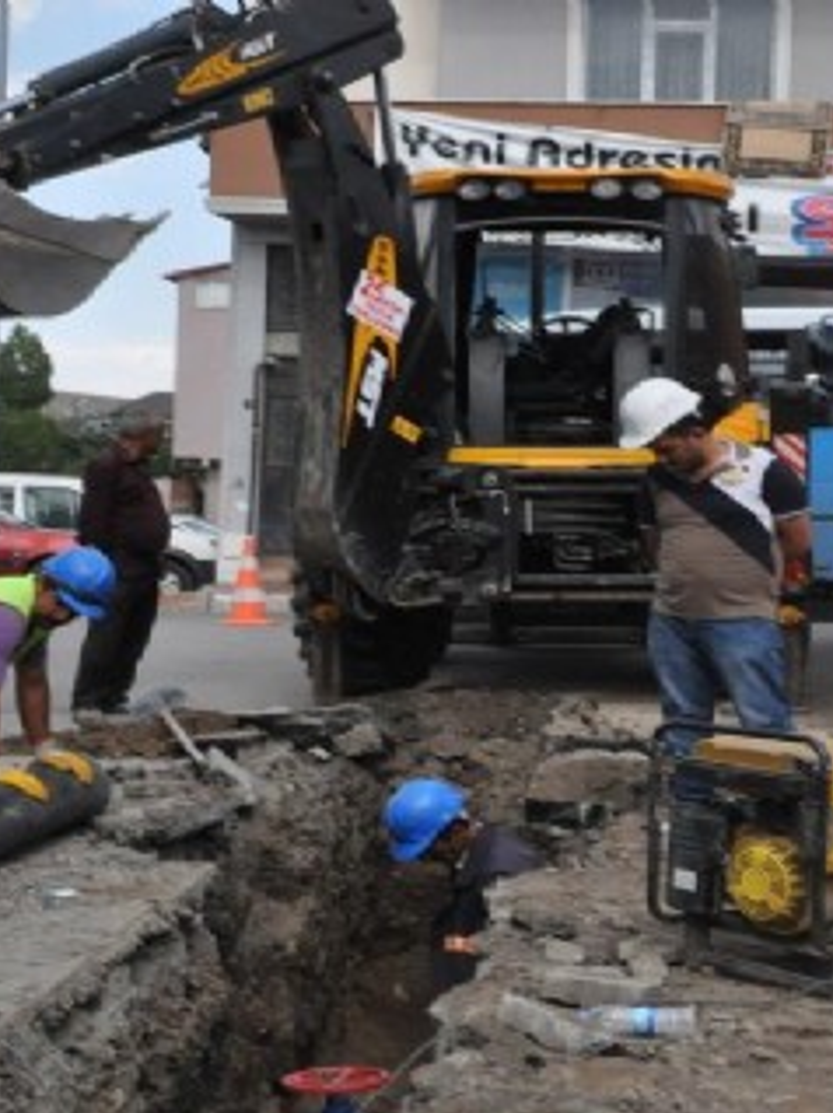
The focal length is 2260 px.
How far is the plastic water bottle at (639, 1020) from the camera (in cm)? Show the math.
Edge pixels: (583, 1017), (697, 1017)
True size ≈ 27.5 cm
Apparent size = 697 − 583 = 114 px
Depth = focal length × true size ÷ apparent size = 2260 × 27.5 ÷ 114 = 545.2 cm
